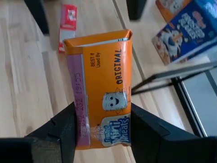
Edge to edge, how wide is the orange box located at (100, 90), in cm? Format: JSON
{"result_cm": 3.2}
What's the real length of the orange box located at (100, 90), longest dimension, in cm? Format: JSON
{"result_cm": 6.7}
